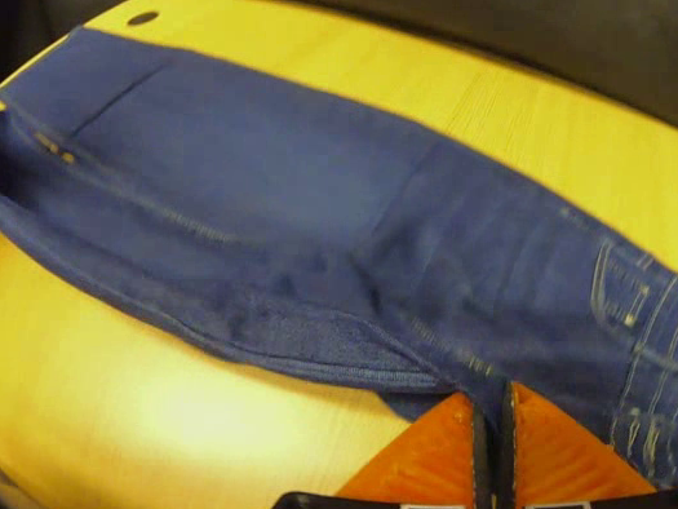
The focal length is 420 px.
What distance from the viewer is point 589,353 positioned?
0.241 m

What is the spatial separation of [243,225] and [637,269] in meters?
0.321

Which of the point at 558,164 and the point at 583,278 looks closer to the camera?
the point at 583,278

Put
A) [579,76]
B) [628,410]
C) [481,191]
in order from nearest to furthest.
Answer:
[628,410] < [481,191] < [579,76]

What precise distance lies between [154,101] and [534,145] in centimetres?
42.2

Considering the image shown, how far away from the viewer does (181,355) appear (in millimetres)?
261

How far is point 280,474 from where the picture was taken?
0.720 feet

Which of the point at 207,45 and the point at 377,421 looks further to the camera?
the point at 207,45

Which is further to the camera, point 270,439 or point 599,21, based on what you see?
point 599,21

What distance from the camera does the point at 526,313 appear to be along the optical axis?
10.35 inches

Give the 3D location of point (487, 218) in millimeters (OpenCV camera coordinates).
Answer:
(116, -31, 308)

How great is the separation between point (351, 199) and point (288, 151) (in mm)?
79

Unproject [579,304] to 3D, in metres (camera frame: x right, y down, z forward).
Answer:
(0.172, 0.046, 0.265)

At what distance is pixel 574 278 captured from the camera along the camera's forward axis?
277 millimetres

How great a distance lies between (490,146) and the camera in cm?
39.0

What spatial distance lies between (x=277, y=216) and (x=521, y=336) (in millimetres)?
199

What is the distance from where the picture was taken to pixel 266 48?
1.531 feet

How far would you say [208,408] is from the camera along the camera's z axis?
0.243m

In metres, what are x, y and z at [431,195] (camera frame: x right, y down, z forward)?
(0.073, -0.053, 0.320)

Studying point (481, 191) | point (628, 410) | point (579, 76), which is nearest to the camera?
point (628, 410)

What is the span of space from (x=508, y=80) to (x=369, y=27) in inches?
8.63

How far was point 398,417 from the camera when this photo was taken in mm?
239

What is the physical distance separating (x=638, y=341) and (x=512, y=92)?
37.1 cm
